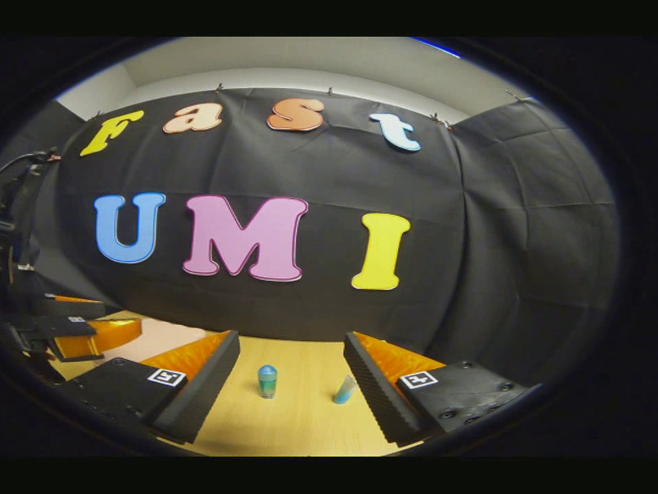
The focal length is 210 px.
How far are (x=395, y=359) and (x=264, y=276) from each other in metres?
0.532

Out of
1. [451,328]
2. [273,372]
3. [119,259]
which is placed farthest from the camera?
[451,328]

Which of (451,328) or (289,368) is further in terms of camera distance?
(451,328)

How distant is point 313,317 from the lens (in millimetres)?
630

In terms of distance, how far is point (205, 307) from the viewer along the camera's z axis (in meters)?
0.561

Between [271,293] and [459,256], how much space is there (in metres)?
0.727

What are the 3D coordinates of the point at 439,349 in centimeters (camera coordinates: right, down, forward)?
(50.8, 47.1, 67.7)

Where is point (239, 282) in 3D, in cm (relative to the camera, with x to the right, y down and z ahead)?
(-26.2, 11.7, 56.6)

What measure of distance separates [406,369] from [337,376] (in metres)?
0.525

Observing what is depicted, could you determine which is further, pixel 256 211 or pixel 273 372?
pixel 256 211

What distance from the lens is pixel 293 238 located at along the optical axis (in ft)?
1.883

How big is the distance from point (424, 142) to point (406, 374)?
2.759 ft

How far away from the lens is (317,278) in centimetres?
60.7

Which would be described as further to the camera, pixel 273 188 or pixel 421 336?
pixel 421 336

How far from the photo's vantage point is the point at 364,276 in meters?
0.633

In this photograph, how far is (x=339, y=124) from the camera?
0.560m

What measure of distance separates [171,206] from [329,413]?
0.771 metres

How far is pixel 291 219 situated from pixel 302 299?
0.273 meters

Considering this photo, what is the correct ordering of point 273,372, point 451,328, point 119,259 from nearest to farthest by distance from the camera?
1. point 273,372
2. point 119,259
3. point 451,328

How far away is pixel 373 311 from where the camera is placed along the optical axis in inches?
26.15

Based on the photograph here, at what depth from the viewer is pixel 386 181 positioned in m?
0.606

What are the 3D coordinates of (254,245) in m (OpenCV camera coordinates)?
(-0.206, -0.005, 0.557)

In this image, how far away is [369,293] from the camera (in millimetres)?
648
